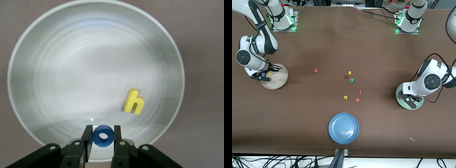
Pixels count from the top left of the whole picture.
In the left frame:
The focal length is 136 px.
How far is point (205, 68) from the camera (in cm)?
18.1
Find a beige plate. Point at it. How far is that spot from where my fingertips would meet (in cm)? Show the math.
Where the fingertips would meet: pixel (103, 134), depth ≈ 16.4 cm
Beige plate: pixel (70, 69), depth ≈ 16.3 cm
Ahead = object depth − fingertip depth = 16.3 − 16.4 = -0.1 cm
Right of the fingertips ≈ -4.0 cm
Down from the fingertips ≈ -7.7 cm
Total distance = √(ahead² + right² + down²) = √((-0.1)² + (-4.0)² + (-7.7)²) = 8.7 cm
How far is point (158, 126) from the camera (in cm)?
18.6
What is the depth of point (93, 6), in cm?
12.8
